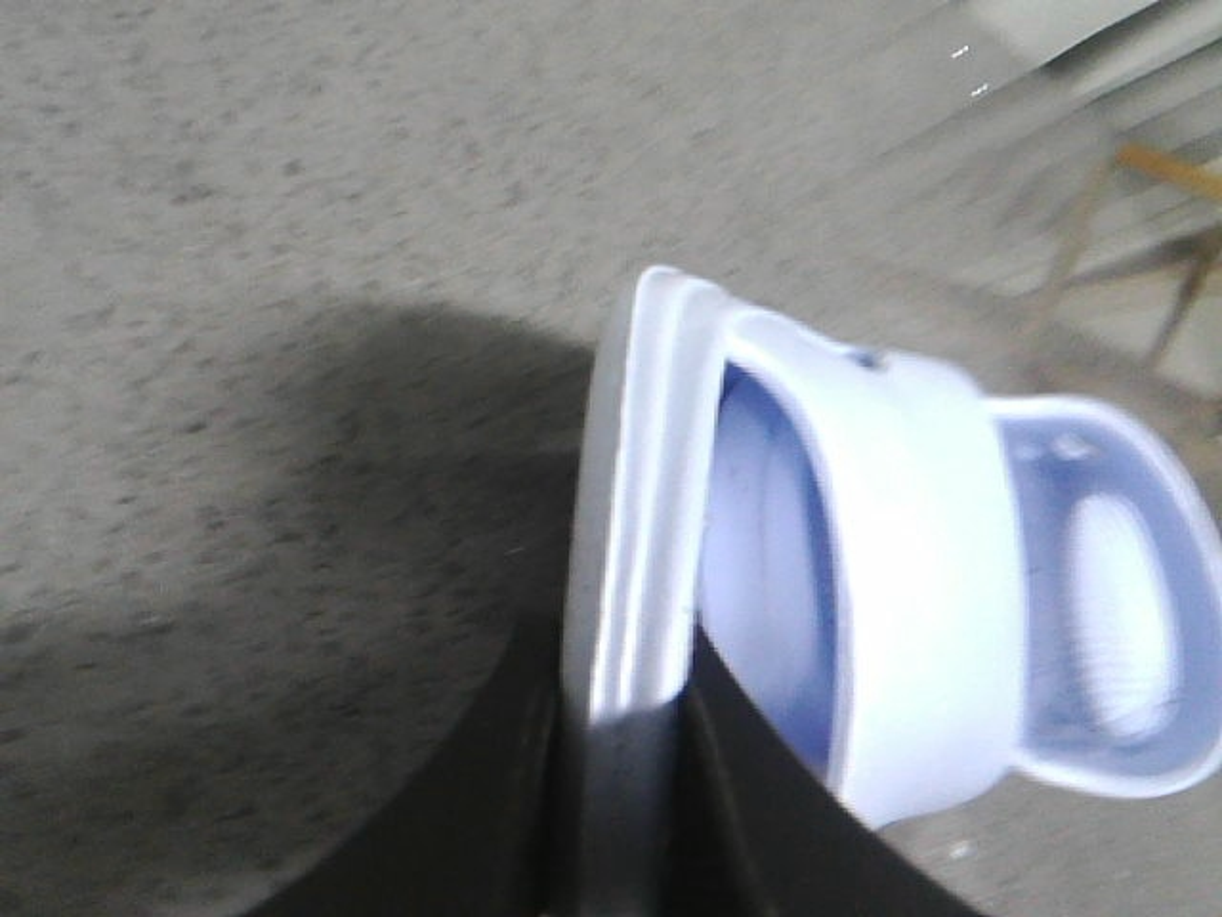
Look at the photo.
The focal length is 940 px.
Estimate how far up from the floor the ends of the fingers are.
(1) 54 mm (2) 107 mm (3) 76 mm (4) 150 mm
3

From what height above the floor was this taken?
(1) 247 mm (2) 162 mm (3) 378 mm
2

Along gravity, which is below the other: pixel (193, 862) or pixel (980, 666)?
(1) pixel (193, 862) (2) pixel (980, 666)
1

